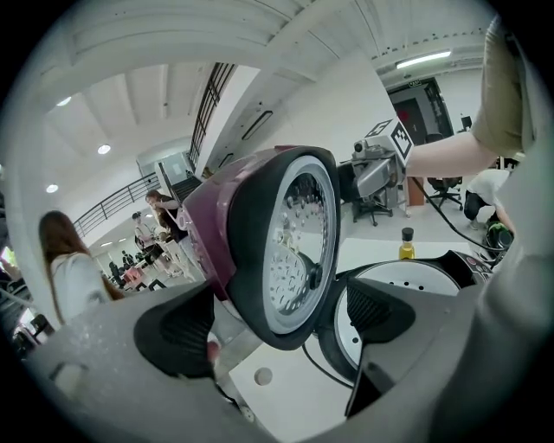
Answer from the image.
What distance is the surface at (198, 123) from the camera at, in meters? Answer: It's roughly 3.009 meters from the lens.
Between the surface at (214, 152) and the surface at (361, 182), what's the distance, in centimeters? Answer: It comes to 414.1 centimeters.
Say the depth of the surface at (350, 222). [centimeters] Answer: 204.6 centimeters, roughly.
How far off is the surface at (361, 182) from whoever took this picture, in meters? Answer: Somewhere near 0.141 meters.
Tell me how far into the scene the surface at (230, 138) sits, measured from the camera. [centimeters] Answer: About 318.6 centimeters.
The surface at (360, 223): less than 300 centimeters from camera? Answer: yes
